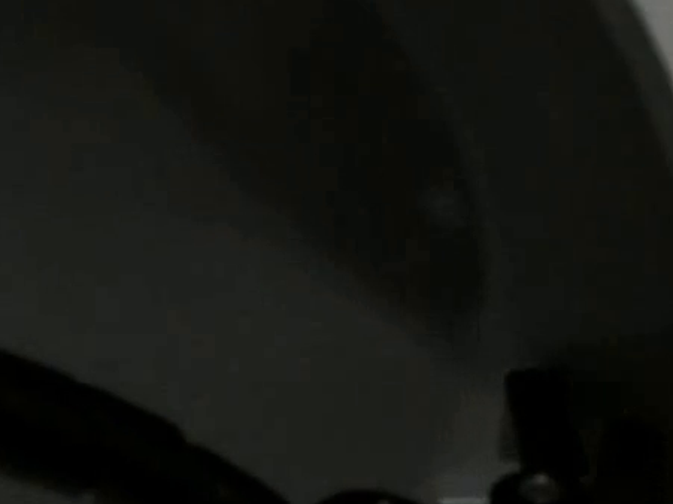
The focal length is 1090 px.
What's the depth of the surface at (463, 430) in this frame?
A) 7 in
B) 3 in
A)
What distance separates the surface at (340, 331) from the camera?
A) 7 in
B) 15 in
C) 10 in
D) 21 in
A)
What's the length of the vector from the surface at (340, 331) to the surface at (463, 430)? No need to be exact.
1 in.
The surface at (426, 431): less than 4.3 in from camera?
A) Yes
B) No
B)
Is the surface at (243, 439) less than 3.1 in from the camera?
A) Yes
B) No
B)
